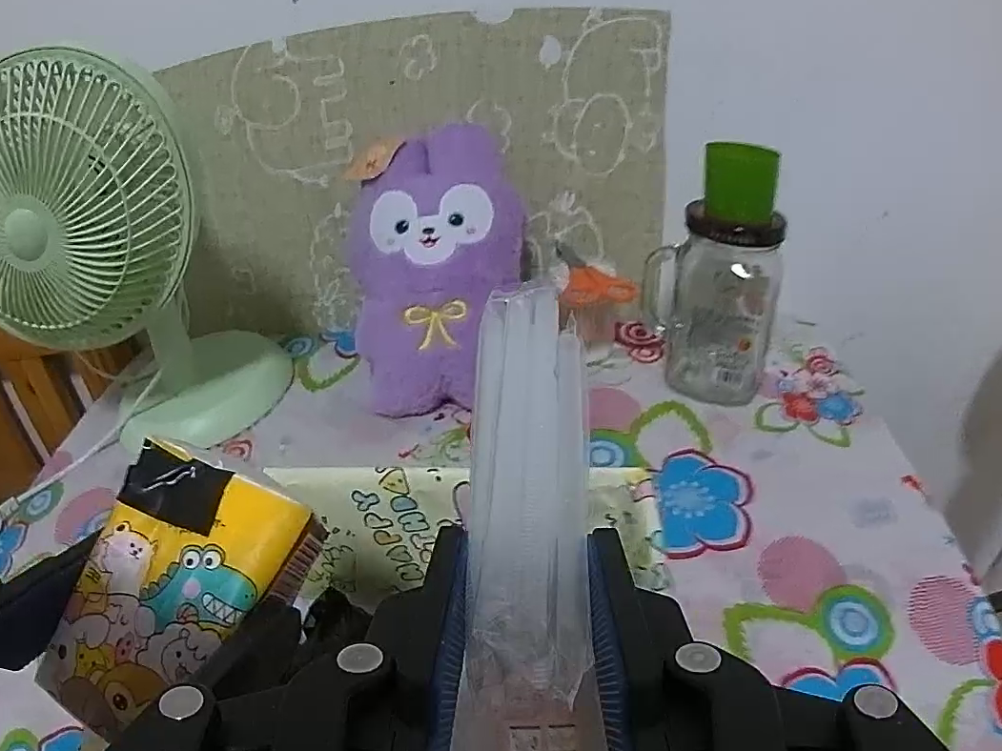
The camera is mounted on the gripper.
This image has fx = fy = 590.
Considering only the yellow cartoon tissue packet at (194, 543) and the purple plush, is the purple plush in the foreground or the background? Answer: The background.
Moving straight from the camera at a steady speed, which of the green lid or the yellow cartoon tissue packet at (194, 543) would be reached sooner? Answer: The yellow cartoon tissue packet.
If a tool sweeps the purple plush rightward in the camera image, does the purple plush get closer to the green lid? Answer: Yes.
If a robot planned a grasp for the purple plush assuming it was the size of the green lid, would it underestimate or overestimate the object's width? Answer: Underestimate.
If the yellow cartoon tissue packet at (194, 543) is going to bump into the green lid by moving sideways, it has to move which way in the picture, right or left? Answer: Right.
Which direction, left or right, would you tug the yellow cartoon tissue packet at (194, 543) to get it nearer the middle of the image? Answer: Right.
